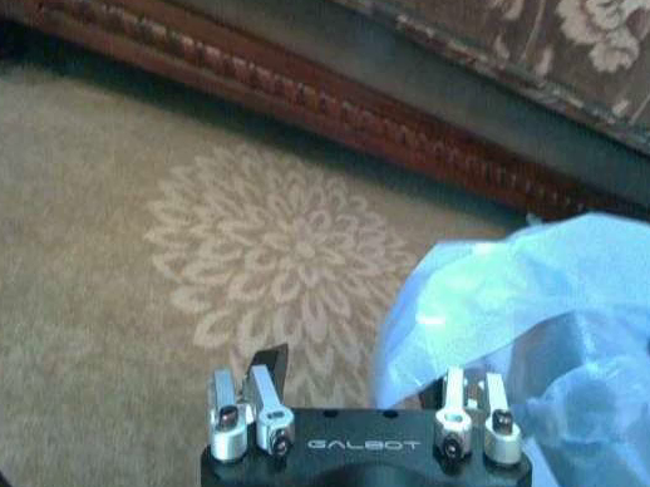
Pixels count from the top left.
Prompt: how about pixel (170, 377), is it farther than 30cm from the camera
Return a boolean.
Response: true

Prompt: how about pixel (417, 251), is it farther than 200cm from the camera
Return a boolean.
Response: false

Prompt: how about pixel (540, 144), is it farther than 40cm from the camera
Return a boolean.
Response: true

